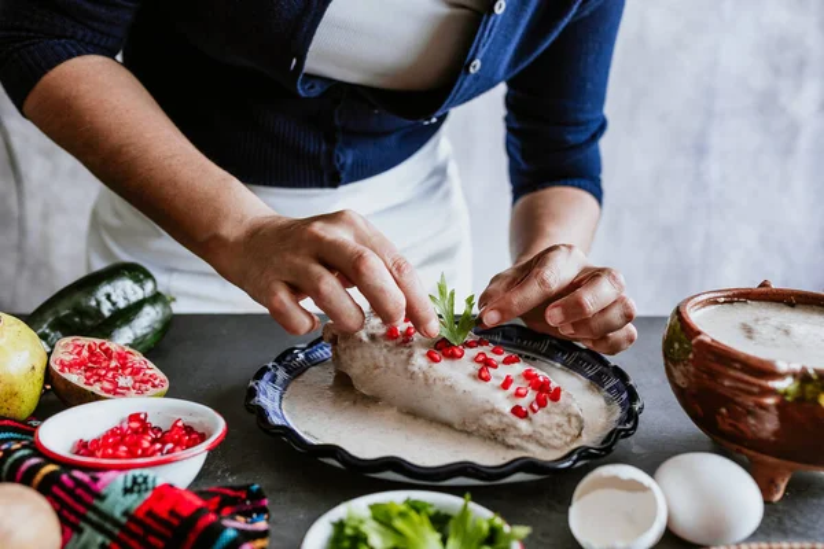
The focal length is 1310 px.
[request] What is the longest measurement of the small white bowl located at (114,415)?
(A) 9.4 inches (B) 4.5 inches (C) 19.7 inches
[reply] B
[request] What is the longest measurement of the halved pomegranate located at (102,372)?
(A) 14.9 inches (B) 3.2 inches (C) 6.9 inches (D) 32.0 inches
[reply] B
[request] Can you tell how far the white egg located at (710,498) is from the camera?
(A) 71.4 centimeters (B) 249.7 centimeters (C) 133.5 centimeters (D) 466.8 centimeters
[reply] A
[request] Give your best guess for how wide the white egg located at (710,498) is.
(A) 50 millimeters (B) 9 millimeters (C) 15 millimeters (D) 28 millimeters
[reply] A
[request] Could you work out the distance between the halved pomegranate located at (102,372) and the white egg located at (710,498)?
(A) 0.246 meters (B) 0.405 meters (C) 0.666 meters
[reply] B
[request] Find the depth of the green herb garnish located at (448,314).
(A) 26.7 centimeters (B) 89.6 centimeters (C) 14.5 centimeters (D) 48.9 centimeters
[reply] B
